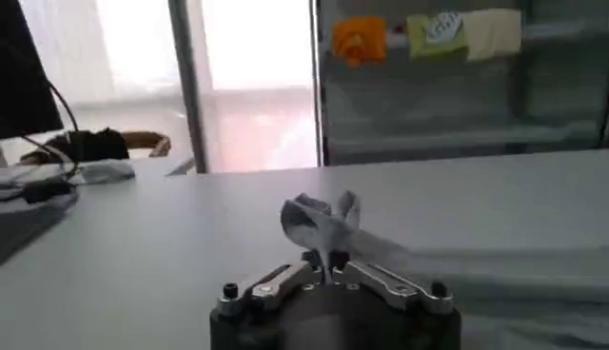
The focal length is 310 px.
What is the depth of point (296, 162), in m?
1.81
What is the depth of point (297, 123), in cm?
174.1
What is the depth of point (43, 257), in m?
0.37
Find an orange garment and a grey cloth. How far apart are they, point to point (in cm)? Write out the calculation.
Orange garment: pixel (358, 33), depth ≈ 103.3 cm
Grey cloth: pixel (531, 294), depth ≈ 25.5 cm
Difference across the image ≈ 56.6 cm
Depth difference = 103.3 − 25.5 = 77.8 cm
Total distance = √(difference across the image² + depth difference²) = √(56.6² + 77.8²) = 96.2 cm
